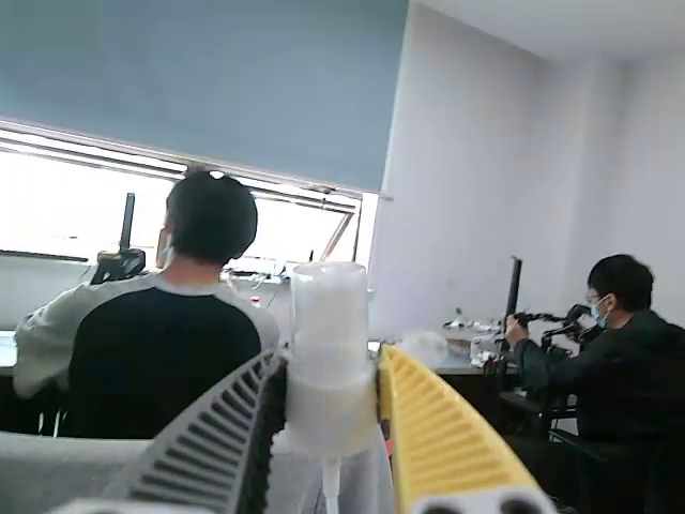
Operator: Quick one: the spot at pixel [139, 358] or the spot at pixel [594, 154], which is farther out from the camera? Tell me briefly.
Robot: Looks like the spot at pixel [594, 154].
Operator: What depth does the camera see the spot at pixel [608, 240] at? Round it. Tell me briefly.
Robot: Its depth is about 3.0 meters.
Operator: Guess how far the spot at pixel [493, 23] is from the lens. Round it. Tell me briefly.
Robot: Roughly 3.1 meters from the viewpoint.
